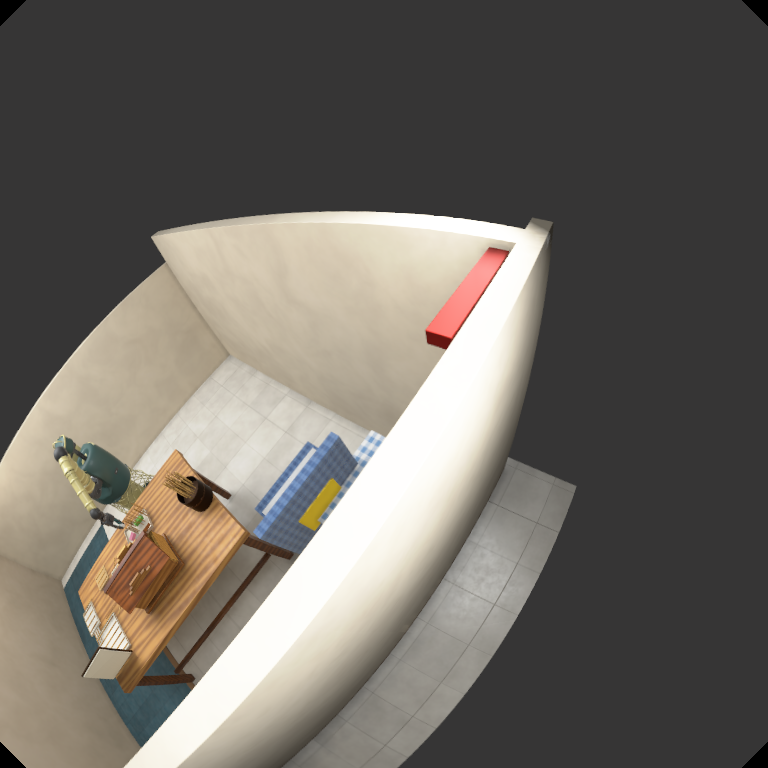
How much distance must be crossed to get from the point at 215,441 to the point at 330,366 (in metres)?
1.791

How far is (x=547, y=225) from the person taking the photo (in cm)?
77.0

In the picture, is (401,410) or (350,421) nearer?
(401,410)

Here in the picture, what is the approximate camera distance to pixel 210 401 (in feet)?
10.940

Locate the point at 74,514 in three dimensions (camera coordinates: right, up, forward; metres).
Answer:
(-3.745, -1.579, 2.266)

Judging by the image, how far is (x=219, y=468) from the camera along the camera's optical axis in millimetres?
2723

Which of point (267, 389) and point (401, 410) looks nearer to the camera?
point (401, 410)

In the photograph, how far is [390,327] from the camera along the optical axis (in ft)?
4.479

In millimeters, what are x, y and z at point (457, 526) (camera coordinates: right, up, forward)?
(279, -542, 1098)

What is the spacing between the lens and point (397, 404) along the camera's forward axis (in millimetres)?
1926

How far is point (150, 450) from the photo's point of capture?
10.076 feet

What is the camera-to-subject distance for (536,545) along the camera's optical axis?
1.787 meters

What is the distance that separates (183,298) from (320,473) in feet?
9.591

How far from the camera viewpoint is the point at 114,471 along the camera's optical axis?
185.7 cm

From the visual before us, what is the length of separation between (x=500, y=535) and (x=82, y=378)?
4.066 m

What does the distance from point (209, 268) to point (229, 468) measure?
1.816 meters

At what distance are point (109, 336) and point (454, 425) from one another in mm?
3530

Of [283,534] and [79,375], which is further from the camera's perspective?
[79,375]

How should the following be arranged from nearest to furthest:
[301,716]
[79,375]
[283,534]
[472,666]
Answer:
1. [301,716]
2. [283,534]
3. [472,666]
4. [79,375]

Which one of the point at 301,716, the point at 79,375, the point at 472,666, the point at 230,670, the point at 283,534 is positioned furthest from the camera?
the point at 79,375

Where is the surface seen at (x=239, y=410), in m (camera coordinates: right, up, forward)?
(-1.547, -0.284, 3.139)

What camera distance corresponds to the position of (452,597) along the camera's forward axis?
171.0 cm

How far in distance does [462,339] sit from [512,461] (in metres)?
1.974
